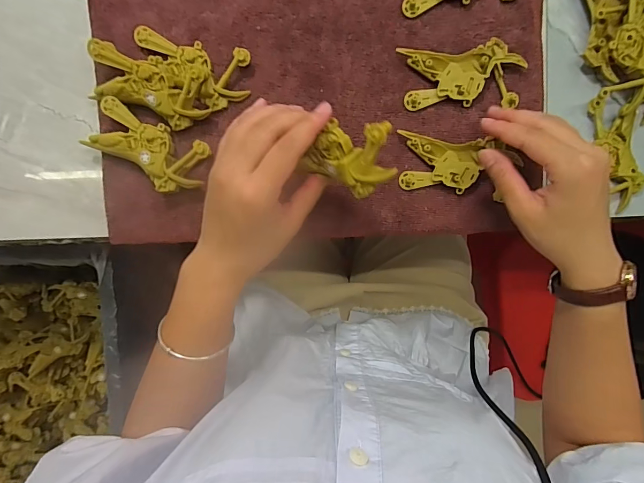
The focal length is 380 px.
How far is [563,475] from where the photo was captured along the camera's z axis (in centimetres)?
24.9

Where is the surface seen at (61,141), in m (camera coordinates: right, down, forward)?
(-0.235, -0.089, 0.370)

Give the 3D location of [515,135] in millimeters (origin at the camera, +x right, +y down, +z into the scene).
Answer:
(138, -75, 265)

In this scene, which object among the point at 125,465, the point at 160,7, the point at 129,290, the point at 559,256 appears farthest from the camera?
the point at 129,290

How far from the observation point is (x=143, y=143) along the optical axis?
339mm

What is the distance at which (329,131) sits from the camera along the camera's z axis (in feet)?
0.873

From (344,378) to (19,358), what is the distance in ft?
1.876

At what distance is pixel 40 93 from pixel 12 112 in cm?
3.2

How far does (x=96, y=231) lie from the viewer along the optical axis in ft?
1.197

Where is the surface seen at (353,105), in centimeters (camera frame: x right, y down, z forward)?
(3.0, -11.9, 34.2)

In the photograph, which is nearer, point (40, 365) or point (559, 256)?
point (559, 256)

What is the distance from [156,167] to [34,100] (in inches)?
5.39

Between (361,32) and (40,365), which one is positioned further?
(40,365)

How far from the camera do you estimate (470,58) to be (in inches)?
12.79

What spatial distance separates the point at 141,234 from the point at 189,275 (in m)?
0.103

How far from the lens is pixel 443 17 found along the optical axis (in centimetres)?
33.3

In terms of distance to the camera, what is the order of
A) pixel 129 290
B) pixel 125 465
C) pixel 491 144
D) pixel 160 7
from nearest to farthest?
pixel 125 465
pixel 491 144
pixel 160 7
pixel 129 290

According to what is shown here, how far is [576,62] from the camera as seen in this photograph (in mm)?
329

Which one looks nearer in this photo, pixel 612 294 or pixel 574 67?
pixel 612 294

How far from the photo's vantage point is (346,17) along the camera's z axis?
1.118 ft

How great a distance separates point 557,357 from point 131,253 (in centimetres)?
48.2

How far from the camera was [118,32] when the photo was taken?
14.01 inches

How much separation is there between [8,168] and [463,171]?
417 mm
